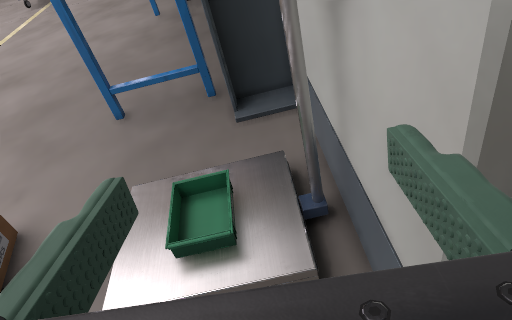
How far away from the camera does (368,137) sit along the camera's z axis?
634 mm

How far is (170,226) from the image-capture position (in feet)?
2.998

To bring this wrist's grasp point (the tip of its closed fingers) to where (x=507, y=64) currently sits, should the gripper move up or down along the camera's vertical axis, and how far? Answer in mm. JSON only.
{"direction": "up", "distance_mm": 77}

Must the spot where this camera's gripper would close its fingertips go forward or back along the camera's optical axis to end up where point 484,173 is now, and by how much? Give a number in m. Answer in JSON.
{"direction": "forward", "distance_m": 0.185}

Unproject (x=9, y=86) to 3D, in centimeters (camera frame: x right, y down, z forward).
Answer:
(-169.1, -50.4, 244.9)

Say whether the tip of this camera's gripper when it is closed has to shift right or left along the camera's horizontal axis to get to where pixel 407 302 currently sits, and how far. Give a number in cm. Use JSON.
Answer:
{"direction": "right", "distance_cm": 2.4}

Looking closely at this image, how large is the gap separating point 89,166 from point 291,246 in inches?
39.26

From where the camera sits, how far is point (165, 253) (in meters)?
0.925

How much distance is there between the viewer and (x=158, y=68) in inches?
83.32

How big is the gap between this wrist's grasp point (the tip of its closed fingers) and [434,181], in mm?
71

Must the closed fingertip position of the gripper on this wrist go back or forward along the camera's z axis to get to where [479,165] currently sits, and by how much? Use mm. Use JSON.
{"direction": "forward", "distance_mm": 178}

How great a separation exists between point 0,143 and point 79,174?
0.704 m

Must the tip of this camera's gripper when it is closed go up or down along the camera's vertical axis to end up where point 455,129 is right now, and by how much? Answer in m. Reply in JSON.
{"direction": "up", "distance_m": 0.034}

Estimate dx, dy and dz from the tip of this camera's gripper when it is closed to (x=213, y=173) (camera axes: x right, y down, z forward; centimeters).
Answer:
(-12.3, 3.4, 88.4)

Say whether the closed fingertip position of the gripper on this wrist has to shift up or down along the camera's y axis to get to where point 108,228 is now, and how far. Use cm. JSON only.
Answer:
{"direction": "down", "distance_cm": 2.0}

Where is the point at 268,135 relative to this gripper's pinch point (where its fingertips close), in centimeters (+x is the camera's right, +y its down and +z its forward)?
(4.8, -9.9, 121.0)

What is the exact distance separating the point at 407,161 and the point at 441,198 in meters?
0.024

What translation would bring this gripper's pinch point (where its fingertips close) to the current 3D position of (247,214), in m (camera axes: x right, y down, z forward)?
(-0.022, 0.142, 0.815)

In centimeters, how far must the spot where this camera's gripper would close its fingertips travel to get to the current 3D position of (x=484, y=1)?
22.5

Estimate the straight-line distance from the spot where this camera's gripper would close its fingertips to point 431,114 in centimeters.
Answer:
29.3
